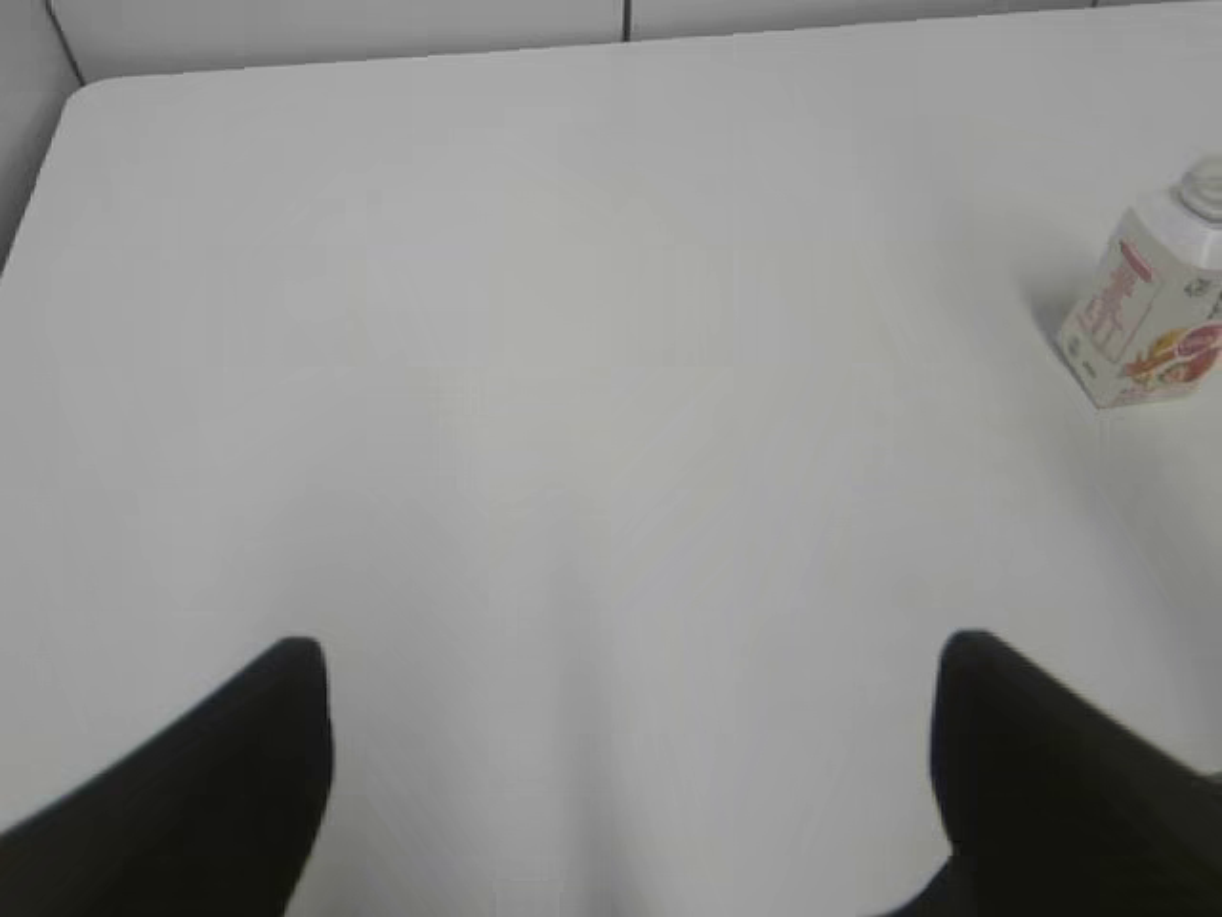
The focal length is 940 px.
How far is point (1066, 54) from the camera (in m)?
0.70
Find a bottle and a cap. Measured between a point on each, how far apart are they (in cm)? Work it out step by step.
Bottle: at (1138, 339), depth ≈ 44.0 cm
Cap: at (1203, 180), depth ≈ 40.6 cm
Offset in the image plane ≈ 6.5 cm
Depth offset = 44.0 − 40.6 = 3.4 cm
Distance = √(offset in the image plane² + depth offset²) = √(6.5² + 3.4²) = 7.3 cm
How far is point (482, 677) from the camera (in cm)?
38.6
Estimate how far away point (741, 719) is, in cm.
37.5
